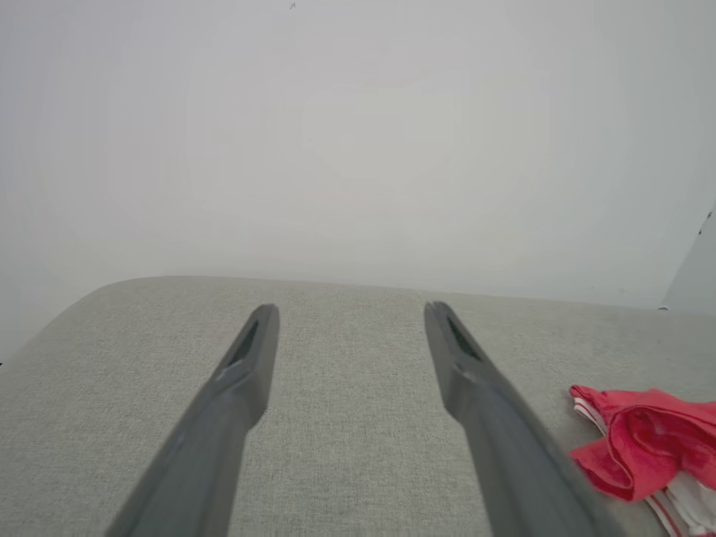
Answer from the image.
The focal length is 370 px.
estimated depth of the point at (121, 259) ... 57.0 cm.
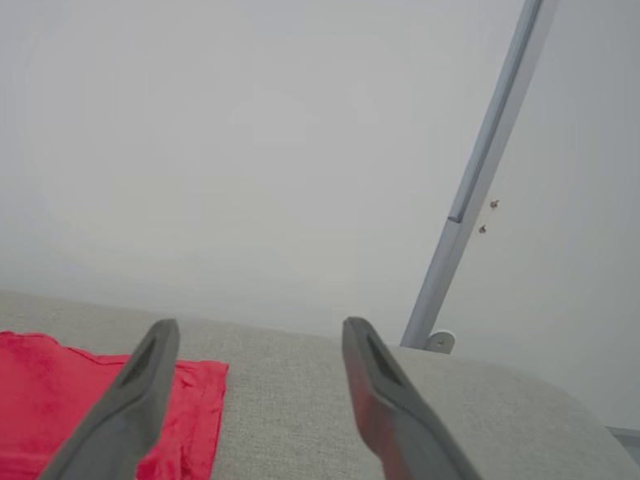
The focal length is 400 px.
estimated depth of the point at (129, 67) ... 44.7 cm.
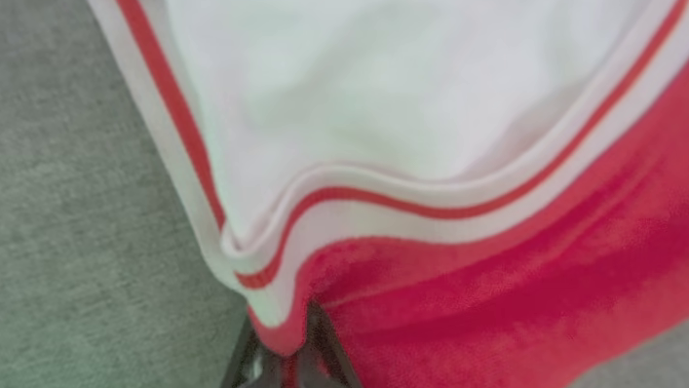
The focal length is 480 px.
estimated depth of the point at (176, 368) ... 9.3 cm.
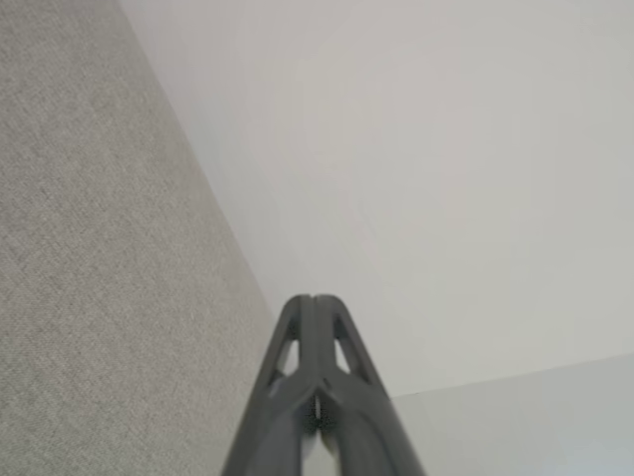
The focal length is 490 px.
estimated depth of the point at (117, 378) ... 21.2 cm.
